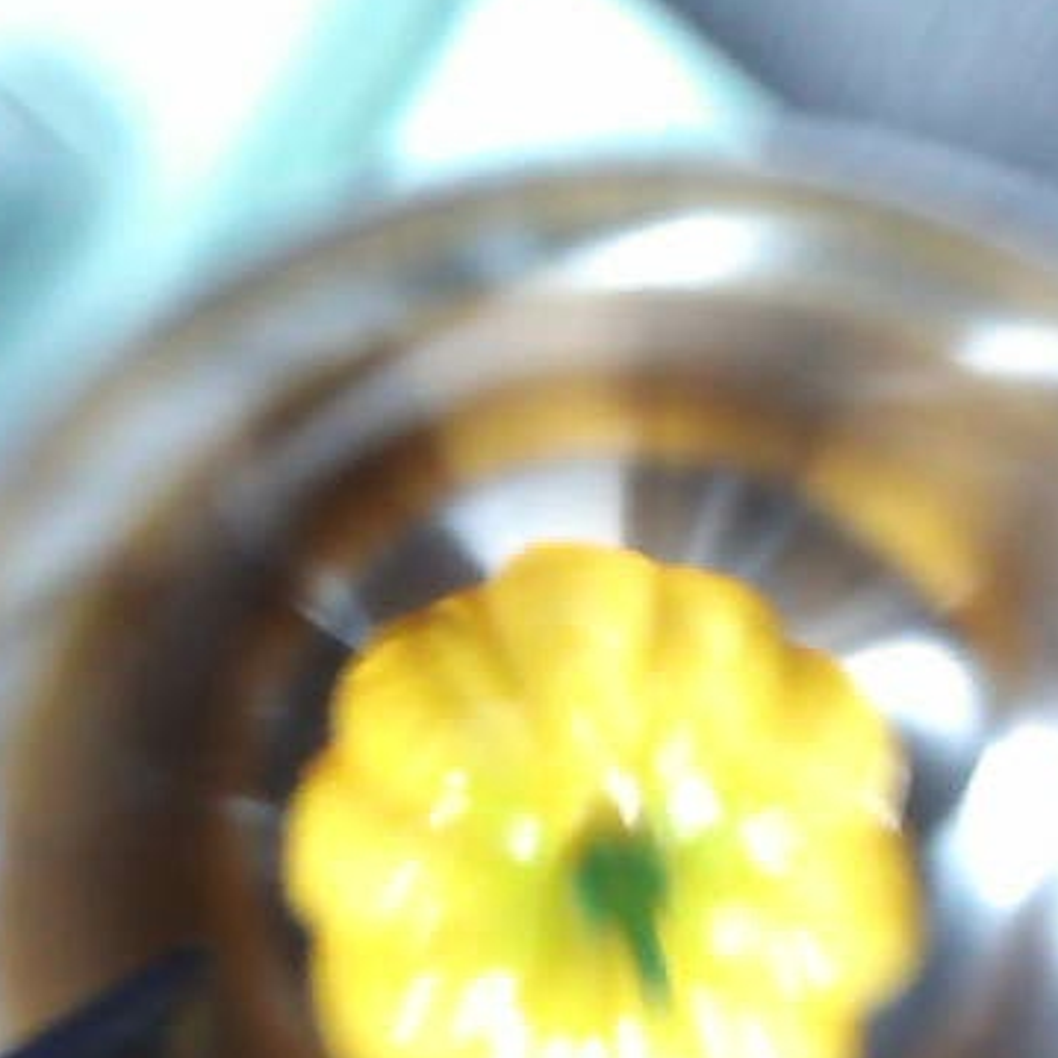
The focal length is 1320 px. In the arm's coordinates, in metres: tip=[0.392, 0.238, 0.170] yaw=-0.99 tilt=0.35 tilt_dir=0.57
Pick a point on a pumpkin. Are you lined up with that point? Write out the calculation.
Pumpkin: pixel (605, 903)
Spot straight below the gripper: (648, 916)
Offset right in the picture: about -0.005 m
Offset up in the picture: about 0.001 m
Picture right, in the arm's axes = (cos(yaw), sin(yaw)) = (cos(-0.99), sin(-0.99)) = (0.549, -0.836)
Picture up, in the arm's axes = (-sin(yaw), cos(yaw)) = (0.836, 0.549)
Move = offset right * picture right + offset up * picture up = -0.005 * (0.549, -0.836) + 0.001 * (0.836, 0.549) = (-0.002, 0.005) m
Target = tip + move = (0.392, 0.238) + (-0.002, 0.005) = (0.390, 0.243) m
Length of the move = sqrt((-0.002)^2 + 0.005^2) = 0.005 m
Lined up (within 0.02 m)? 0.005 < 0.02, so yes
